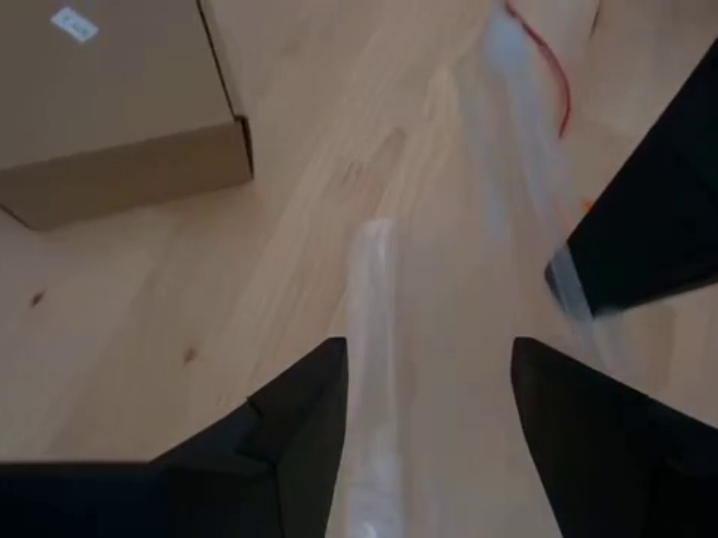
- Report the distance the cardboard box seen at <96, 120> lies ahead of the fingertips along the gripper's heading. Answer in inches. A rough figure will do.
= 4
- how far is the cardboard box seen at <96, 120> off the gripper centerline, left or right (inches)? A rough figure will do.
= 5 to the left
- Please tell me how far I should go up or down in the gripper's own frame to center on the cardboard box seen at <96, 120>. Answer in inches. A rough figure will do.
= 2 up
